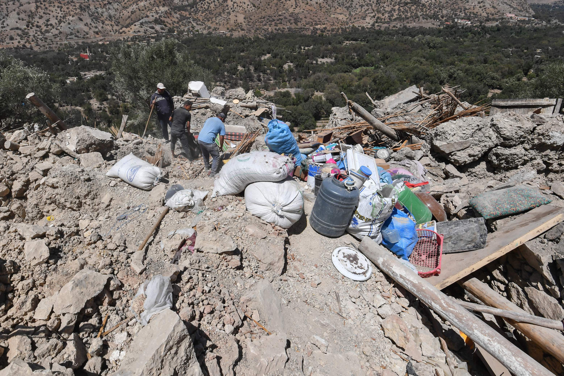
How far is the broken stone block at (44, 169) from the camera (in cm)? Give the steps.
Edges: (33, 166), (53, 166)
Physical size ≈ 31.9 cm
Size in the image = 53 - 33 = 20 px
Focal length ≈ 260 px
Depth = focal length · physical size / size in the image = 260 · 31.9 / 20 = 414.7 cm
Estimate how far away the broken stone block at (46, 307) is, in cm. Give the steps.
Edges: (56, 292), (45, 319)
Physical size ≈ 24.5 cm
Size in the image = √((56 - 45)² + (319 - 292)²) = 29 px
Depth = focal length · physical size / size in the image = 260 · 24.5 / 29 = 219.7 cm
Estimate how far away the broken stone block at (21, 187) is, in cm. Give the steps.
Edges: (20, 178), (20, 198)
Physical size ≈ 32.5 cm
Size in the image = 198 - 178 = 20 px
Depth = focal length · physical size / size in the image = 260 · 32.5 / 20 = 422.5 cm
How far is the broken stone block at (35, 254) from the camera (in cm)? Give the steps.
Edges: (36, 240), (36, 265)
Physical size ≈ 24.6 cm
Size in the image = 265 - 240 = 25 px
Depth = focal length · physical size / size in the image = 260 · 24.6 / 25 = 255.8 cm
